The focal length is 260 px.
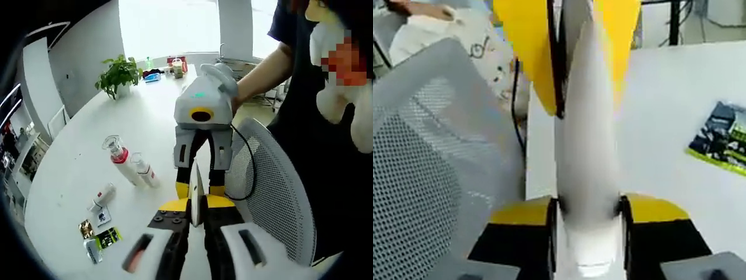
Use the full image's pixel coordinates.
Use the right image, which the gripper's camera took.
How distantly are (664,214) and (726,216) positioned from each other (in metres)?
0.190

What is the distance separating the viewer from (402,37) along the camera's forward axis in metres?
0.593

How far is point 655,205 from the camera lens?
0.318 ft

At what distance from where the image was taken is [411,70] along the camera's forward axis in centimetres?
23.5

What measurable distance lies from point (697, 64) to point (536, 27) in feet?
1.735

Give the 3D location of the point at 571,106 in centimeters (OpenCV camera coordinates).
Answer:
(0.4, -1.1, 8.5)

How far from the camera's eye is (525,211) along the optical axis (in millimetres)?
101

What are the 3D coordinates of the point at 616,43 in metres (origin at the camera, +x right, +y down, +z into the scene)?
(0.020, -0.035, 0.089)

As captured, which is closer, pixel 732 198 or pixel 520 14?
pixel 520 14

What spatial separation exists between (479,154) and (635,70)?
0.350m

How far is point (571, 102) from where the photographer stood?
0.085 meters

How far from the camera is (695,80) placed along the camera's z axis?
44.4 cm

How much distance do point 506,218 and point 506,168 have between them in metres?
0.244

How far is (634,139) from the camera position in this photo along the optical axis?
1.123 ft

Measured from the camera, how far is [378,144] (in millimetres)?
191

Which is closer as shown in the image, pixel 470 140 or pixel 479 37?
pixel 470 140

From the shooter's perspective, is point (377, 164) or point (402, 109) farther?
point (402, 109)
